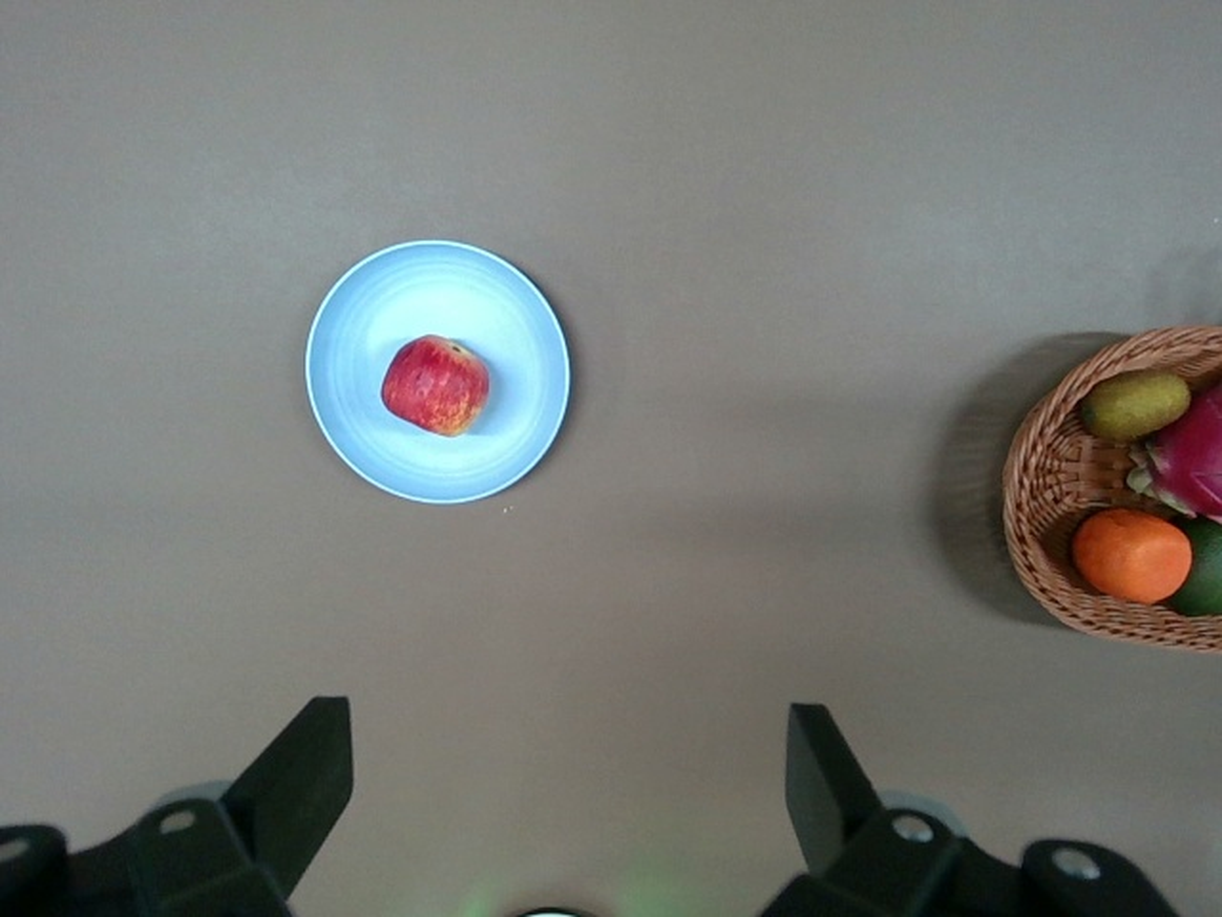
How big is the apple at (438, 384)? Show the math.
Real size ≈ 7.0 cm
Endpoints: (391, 361), (482, 406)
Apparent size = sqrt((482 - 391)^2 + (406 - 361)^2) = 102 px
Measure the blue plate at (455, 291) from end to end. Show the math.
Real size ≈ 19.9 cm
Endpoints: (343, 277), (532, 466)
Apparent size = sqrt((532 - 343)^2 + (466 - 277)^2) = 267 px
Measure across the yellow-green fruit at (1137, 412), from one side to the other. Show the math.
Real size ≈ 4.8 cm
Endpoints: (1122, 373), (1147, 435)
Apparent size = sqrt((1147 - 1122)^2 + (435 - 373)^2) = 67 px
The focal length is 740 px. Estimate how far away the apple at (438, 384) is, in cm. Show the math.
Depth = focal length * real size / apparent size = 740 * 7.0 / 102 = 50.8 cm
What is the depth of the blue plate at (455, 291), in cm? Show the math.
Depth = focal length * real size / apparent size = 740 * 19.9 / 267 = 55.2 cm
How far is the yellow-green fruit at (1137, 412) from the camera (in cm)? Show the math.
Depth = focal length * real size / apparent size = 740 * 4.8 / 67 = 53.0 cm
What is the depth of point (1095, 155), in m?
0.559
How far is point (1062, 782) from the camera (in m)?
0.668
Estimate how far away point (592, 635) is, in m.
0.630
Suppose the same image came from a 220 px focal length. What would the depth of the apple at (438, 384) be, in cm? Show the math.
Depth = focal length * real size / apparent size = 220 * 7.0 / 102 = 15.1 cm
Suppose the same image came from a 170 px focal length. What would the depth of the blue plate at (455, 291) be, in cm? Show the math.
Depth = focal length * real size / apparent size = 170 * 19.9 / 267 = 12.7 cm
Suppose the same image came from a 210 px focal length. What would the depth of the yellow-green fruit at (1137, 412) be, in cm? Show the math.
Depth = focal length * real size / apparent size = 210 * 4.8 / 67 = 15.0 cm
